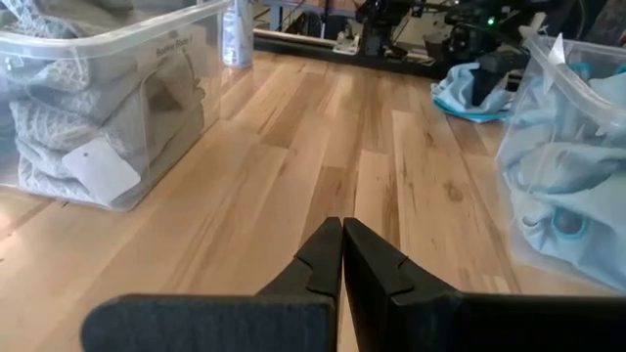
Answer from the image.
<question>Looking at the small white tag at pixel <103, 171>, how wide is it? Round it. Say it as you would aloud.</question>
<answer>Five centimetres.</answer>
